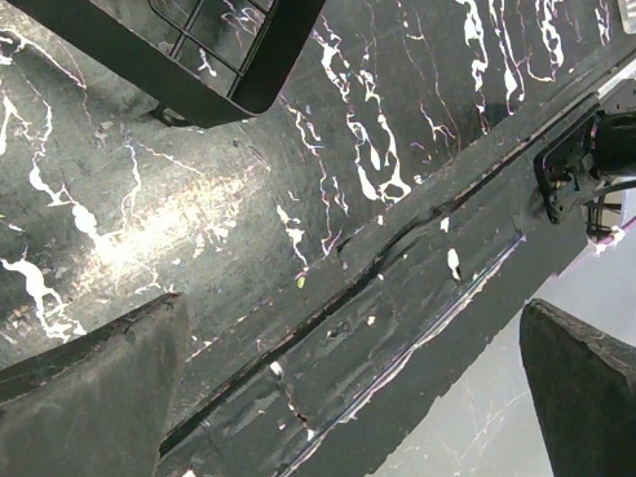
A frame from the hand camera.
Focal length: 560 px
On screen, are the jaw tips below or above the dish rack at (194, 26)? Below.
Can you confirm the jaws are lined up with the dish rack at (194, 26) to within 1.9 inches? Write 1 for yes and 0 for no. 0
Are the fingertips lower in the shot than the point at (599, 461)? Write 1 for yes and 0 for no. 0.
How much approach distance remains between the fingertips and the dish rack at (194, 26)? 18.6 centimetres.
